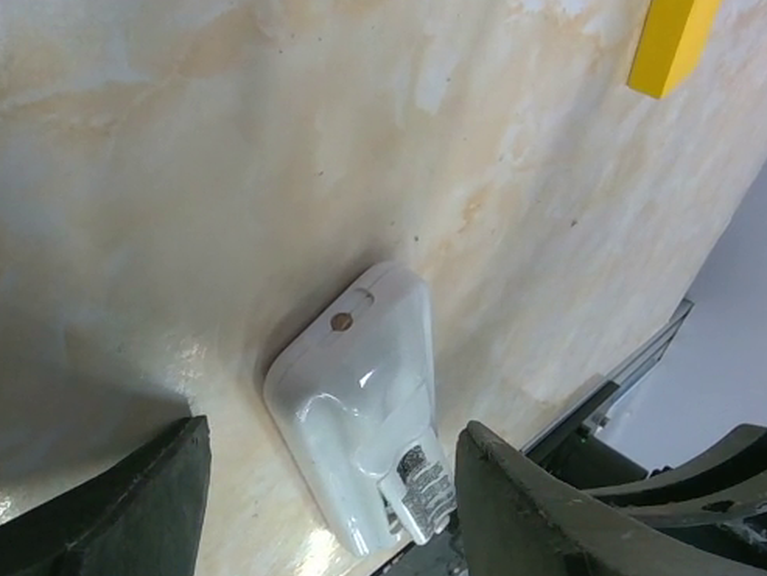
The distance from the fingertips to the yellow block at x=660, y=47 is 174 millimeters.
